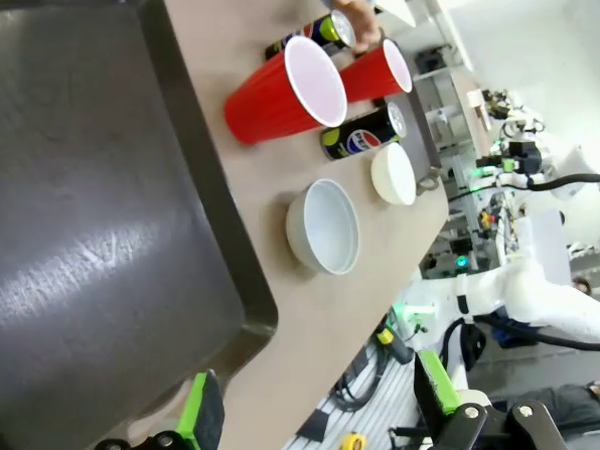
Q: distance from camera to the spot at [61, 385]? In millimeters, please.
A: Close to 196 mm.
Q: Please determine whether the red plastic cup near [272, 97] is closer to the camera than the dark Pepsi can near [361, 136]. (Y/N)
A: Y
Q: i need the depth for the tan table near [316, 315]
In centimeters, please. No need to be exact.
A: Depth: 44 cm.
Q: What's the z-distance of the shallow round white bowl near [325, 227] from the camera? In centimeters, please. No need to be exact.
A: That's 46 cm.
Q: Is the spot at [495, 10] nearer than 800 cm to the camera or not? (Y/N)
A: Y
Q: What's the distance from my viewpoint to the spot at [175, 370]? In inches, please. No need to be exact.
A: Its depth is about 11 in.
